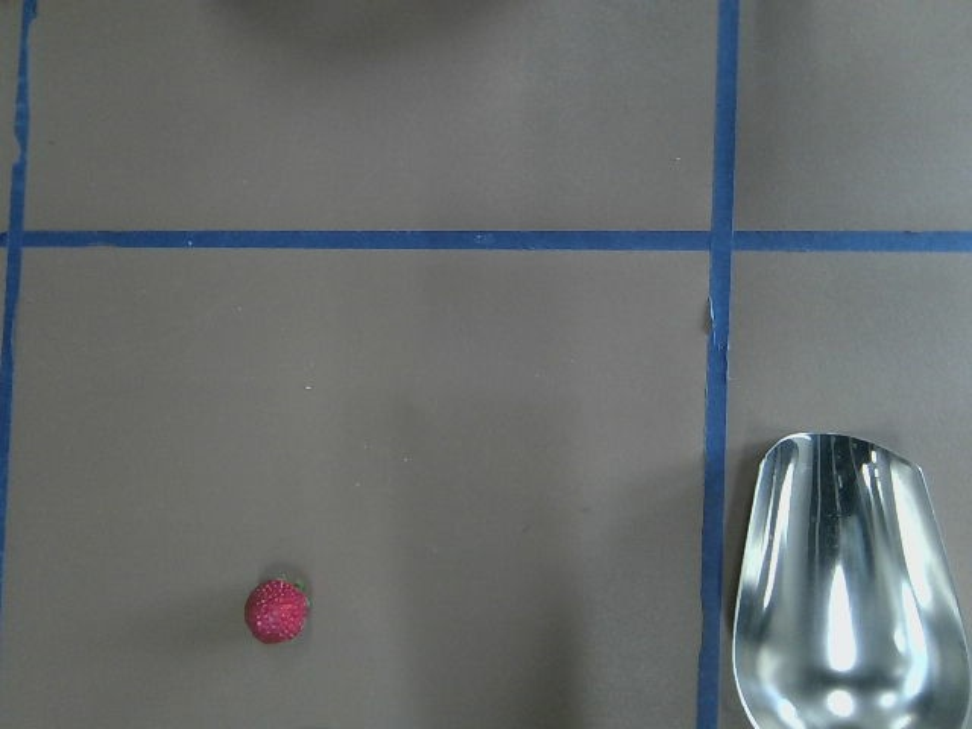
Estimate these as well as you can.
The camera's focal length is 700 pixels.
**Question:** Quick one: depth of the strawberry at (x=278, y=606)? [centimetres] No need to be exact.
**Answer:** 36

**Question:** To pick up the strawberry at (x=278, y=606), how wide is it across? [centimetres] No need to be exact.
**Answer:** 3

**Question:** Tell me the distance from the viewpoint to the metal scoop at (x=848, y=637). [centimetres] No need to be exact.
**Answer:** 32

